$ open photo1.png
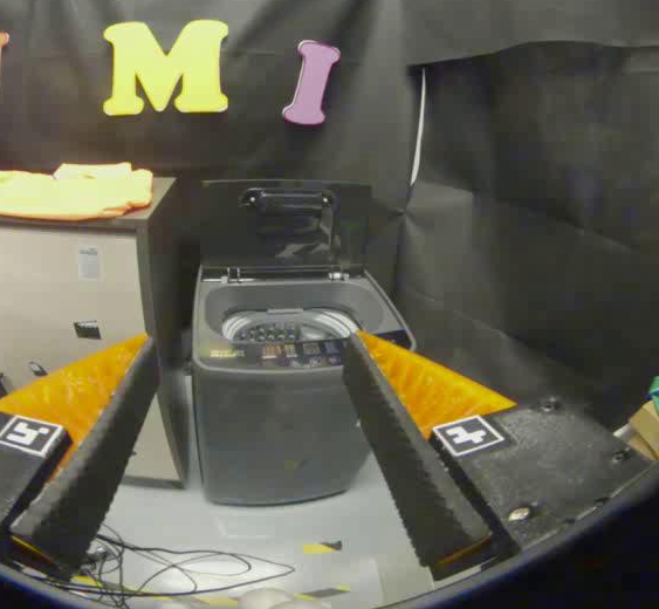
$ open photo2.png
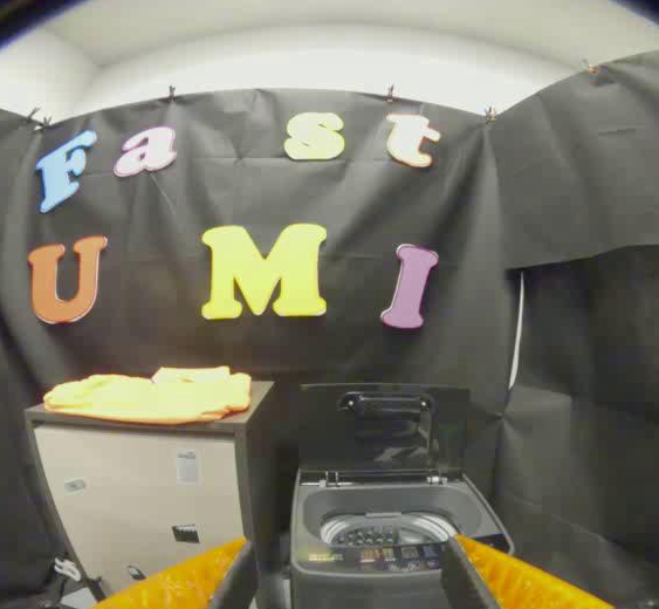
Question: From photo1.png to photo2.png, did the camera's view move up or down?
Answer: Up.

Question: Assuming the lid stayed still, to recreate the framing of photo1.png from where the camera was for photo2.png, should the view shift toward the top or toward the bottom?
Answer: Toward the bottom.

